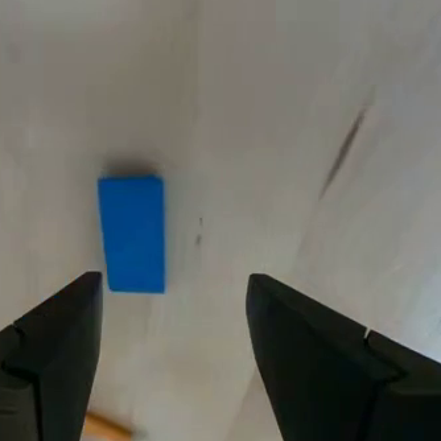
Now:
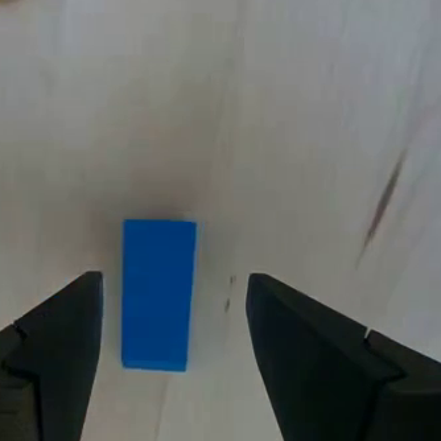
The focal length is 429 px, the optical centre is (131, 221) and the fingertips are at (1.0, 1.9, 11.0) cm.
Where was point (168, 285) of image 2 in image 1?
[140, 233]
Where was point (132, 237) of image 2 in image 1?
[107, 194]
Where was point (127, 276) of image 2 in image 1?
[105, 225]
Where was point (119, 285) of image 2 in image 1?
[100, 233]
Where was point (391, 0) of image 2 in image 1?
out of view
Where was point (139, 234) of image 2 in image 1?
[112, 192]
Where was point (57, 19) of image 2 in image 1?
out of view
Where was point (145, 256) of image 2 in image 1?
[117, 211]
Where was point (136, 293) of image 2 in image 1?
[113, 241]
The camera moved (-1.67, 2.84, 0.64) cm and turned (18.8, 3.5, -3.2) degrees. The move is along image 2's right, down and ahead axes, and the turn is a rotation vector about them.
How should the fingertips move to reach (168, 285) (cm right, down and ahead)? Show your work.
Match in image 1: (140, 233)
Lens distortion: small
Corrected for the turn = (140, 233) rotated by (-18.8, -3.5, 3.2) degrees = (108, 380)
Parallax in y = 380 - 285 = 95 px
Pixels from centre = 380 - 221 = 159 px
Depth = (focal length * move down - pixels from centre * move ahead) / parallax = (429 * 2.84 - 159 * 0.64) / 95 = (1218.36 - 101.76) / 95 = 1116.6 / 95 = 11.8 cm
Right of the camera = (x - centre x) * depth / focal length = (168 - 131) * 11.8 / 429 = 1.0 cm
Down from the camera = (y - centre y) * depth / focal length = (285 - 221) * 11.8 / 429 = 1.8 cm
Offset = (right, down, depth) - fingertips = (1.0, 1.8, 11.8) - (1.0, 1.9, 11.0) = (0.0, -0.1, 0.8) cm
Between the fingers? maybe
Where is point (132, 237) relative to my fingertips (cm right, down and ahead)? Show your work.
Match in image 1: (107, 194)
Lens distortion: small
Corrected for the turn = (107, 194) rotated by (-18.8, -3.5, 3.2) degrees = (77, 336)
Parallax in y = 336 - 237 = 99 px
Pixels from centre = 336 - 221 = 115 px
Depth = (focal length * move down - pixels from centre * move ahead) / parallax = (429 * 2.84 - 115 * 0.64) / 99 = (1218.36 - 73.6) / 99 = 1144.76 / 99 = 11.6 cm
Right of the camera = (x - centre x) * depth / focal length = (132 - 131) * 11.6 / 429 = 0.0 cm
Down from the camera = (y - centre y) * depth / focal length = (237 - 221) * 11.6 / 429 = 0.4 cm
Offset = (right, down, depth) - fingertips = (0.0, 0.4, 11.6) - (1.0, 1.9, 11.0) = (-1.0, -1.5, 0.6) cm
Between the fingers? maybe
